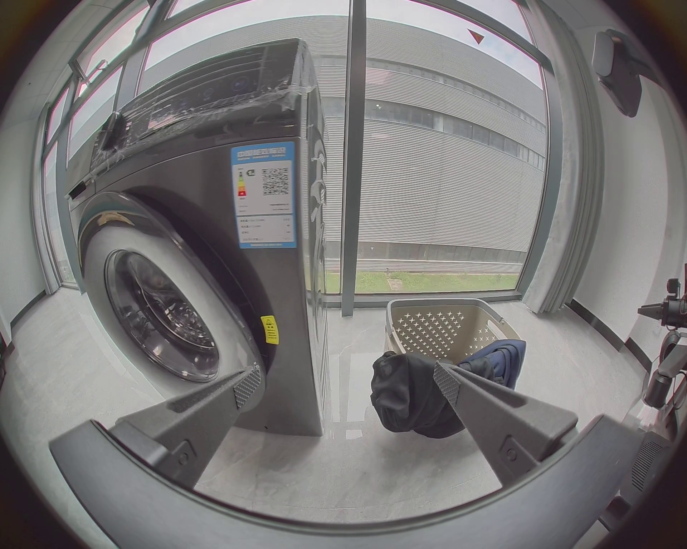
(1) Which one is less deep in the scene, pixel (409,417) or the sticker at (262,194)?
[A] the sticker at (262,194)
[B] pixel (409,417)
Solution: A
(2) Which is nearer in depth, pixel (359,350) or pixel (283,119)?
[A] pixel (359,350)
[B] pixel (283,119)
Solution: B
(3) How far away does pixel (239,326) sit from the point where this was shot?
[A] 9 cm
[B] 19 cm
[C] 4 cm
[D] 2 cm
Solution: B
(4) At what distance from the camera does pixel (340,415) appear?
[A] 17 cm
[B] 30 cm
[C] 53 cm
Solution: C
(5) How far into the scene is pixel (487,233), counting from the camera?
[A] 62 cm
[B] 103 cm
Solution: B
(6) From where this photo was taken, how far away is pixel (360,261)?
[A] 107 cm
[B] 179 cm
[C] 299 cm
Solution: A
